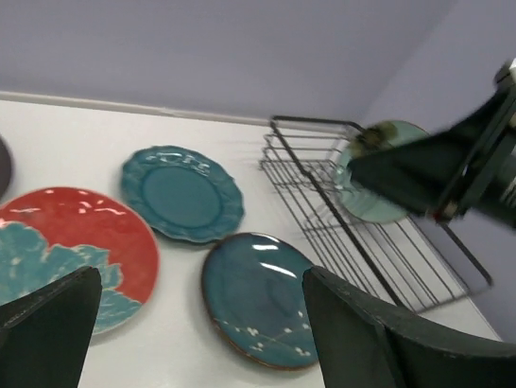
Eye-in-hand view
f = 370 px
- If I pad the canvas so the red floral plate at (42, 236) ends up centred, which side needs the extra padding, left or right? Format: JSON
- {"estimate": "left"}
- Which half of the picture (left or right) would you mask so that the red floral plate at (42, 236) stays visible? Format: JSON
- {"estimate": "right"}
